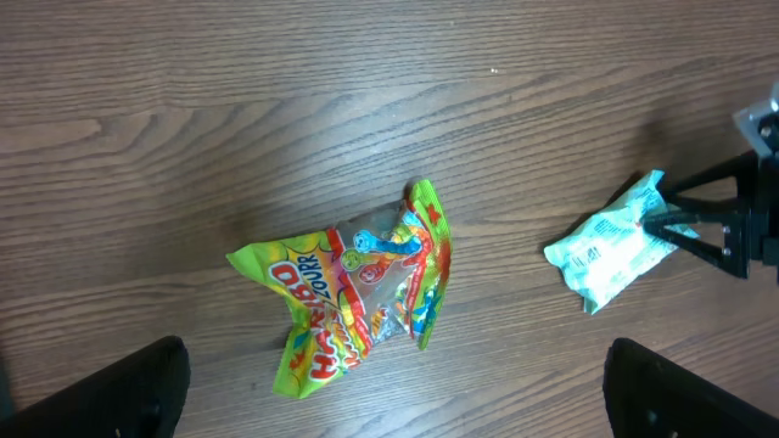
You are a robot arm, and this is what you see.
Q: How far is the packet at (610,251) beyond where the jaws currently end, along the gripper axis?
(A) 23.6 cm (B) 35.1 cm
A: A
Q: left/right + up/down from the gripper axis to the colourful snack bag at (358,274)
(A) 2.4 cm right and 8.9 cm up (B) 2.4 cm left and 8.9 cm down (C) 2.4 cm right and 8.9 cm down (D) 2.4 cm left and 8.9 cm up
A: B
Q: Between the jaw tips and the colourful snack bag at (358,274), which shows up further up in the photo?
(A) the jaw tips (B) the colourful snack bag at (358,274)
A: B
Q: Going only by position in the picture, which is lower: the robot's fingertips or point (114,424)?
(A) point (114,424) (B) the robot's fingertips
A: A
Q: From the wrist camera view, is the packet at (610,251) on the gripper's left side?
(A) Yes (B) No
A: B
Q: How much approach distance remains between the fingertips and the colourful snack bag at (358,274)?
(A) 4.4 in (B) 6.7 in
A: B
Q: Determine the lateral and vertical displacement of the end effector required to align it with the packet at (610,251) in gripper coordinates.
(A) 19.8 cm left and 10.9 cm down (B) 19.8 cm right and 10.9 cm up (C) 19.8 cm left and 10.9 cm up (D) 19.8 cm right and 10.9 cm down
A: D
